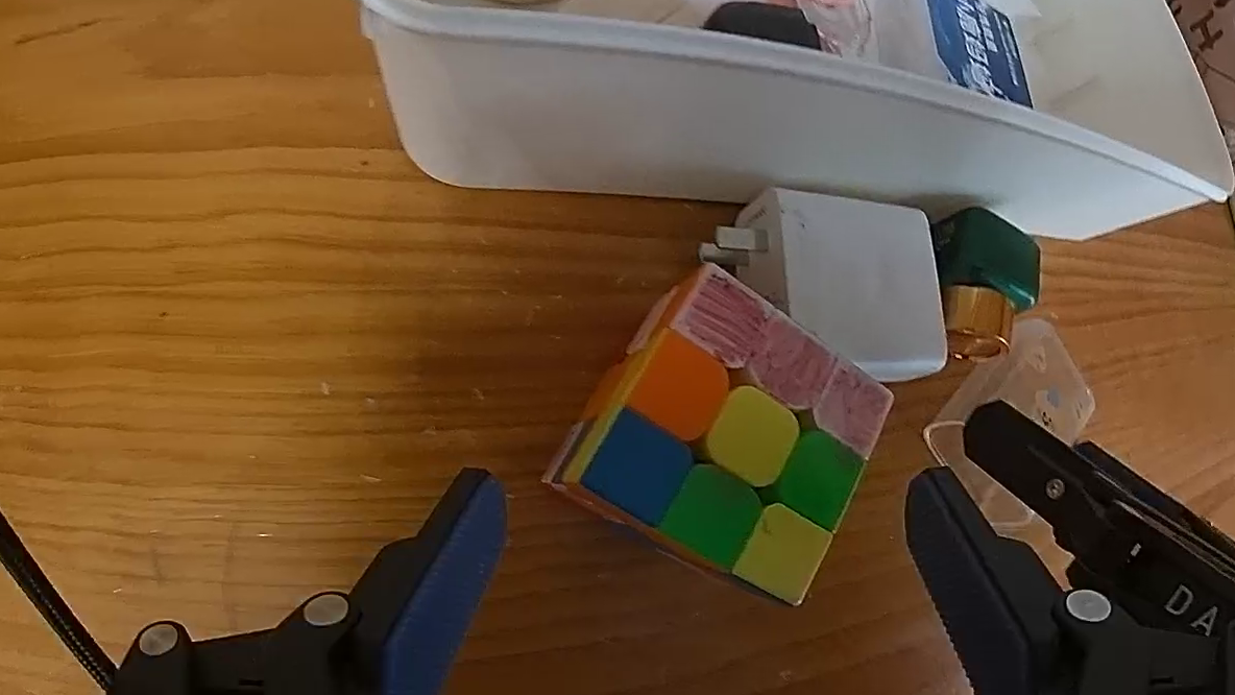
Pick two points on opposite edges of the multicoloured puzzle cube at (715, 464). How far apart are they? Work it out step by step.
Physical size ≈ 5.4 cm
Edges: (666, 550), (796, 325)
Size in the image = sqrt((796 - 666)^2 + (550 - 325)^2) = 260 px
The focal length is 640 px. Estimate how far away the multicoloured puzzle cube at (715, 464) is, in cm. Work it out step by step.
Depth = focal length * physical size / size in the image = 640 * 5.4 / 260 = 13.3 cm
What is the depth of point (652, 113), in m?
0.14
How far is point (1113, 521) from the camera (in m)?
0.12
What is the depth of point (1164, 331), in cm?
29.2
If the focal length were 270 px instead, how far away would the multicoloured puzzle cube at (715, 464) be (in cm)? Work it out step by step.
Depth = focal length * physical size / size in the image = 270 * 5.4 / 260 = 5.6 cm
